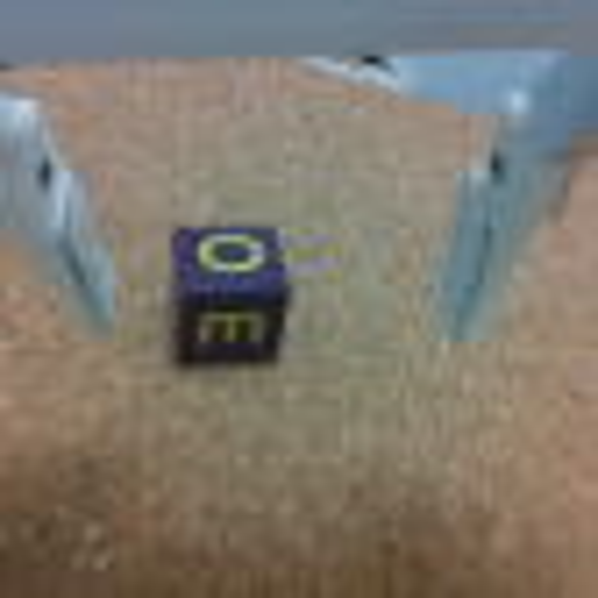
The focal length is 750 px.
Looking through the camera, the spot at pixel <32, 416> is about 23.2 cm away.
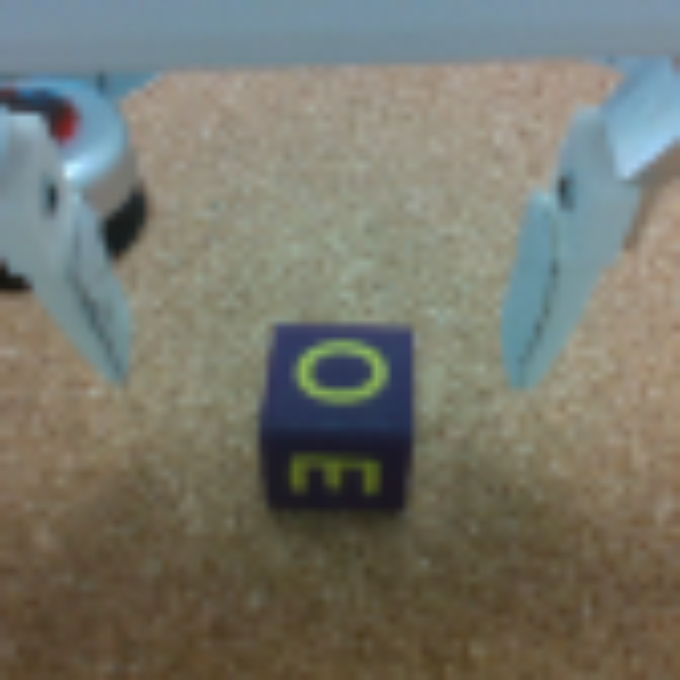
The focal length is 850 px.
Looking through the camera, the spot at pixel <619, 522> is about 21.6 cm away.
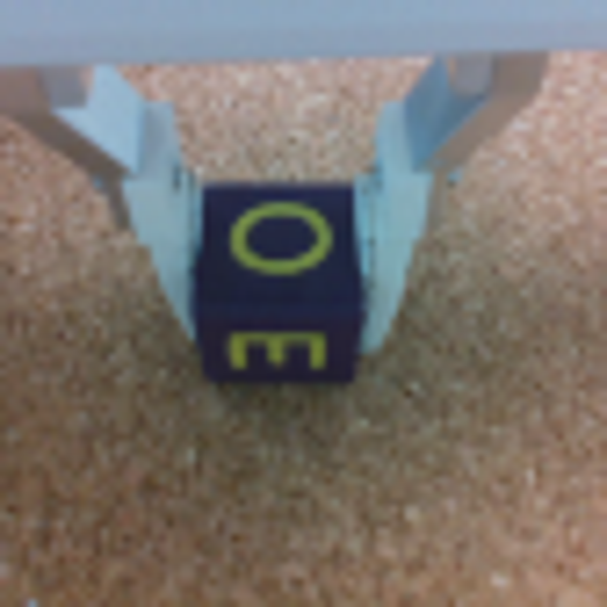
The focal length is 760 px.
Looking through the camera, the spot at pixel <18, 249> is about 20.7 cm away.
